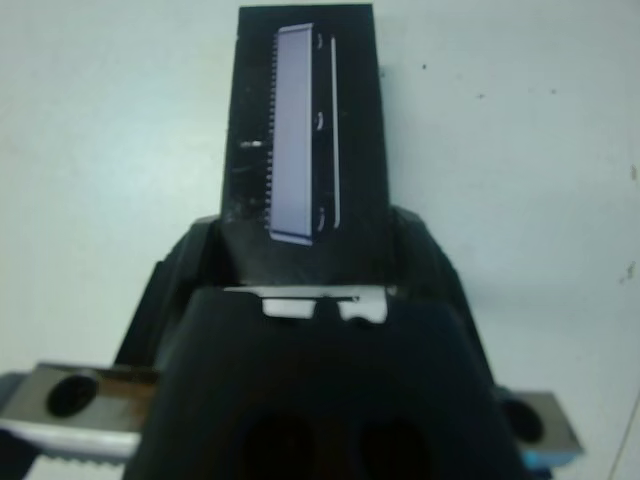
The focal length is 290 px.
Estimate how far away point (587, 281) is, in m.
0.144
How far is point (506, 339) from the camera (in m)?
0.148
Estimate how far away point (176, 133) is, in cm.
15.9
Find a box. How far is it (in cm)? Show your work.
Pixel: (305, 214)
Edge pixels: (227, 145), (384, 145)
Span in the image = 384 - 227 = 157 px
Physical span ≈ 5.6 cm
Distance from the camera = focal length * physical span / span in the image = 290 * 5.6 / 157 = 10.3 cm
